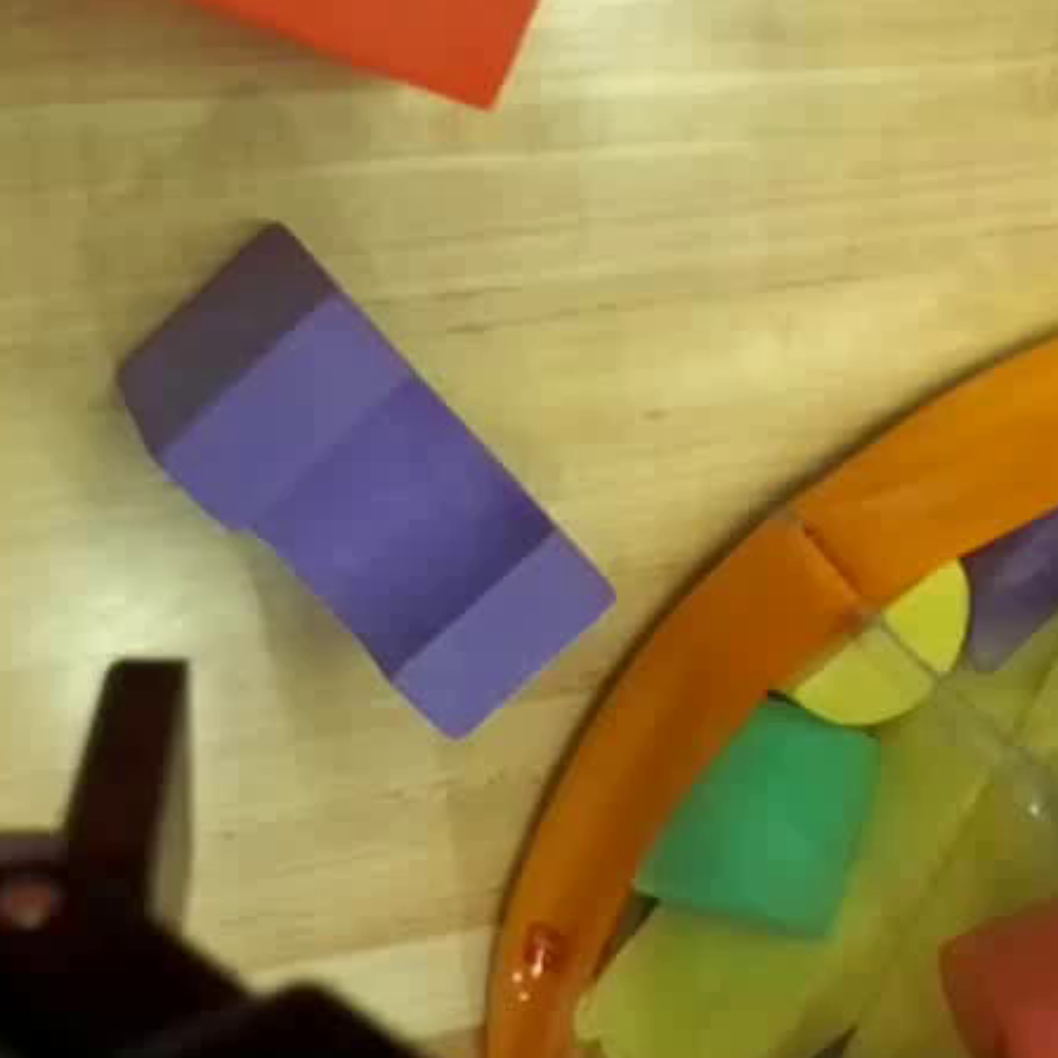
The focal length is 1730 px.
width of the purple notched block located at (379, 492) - 4 centimeters
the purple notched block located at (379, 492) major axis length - 9 centimeters
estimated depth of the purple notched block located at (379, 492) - 28 centimeters
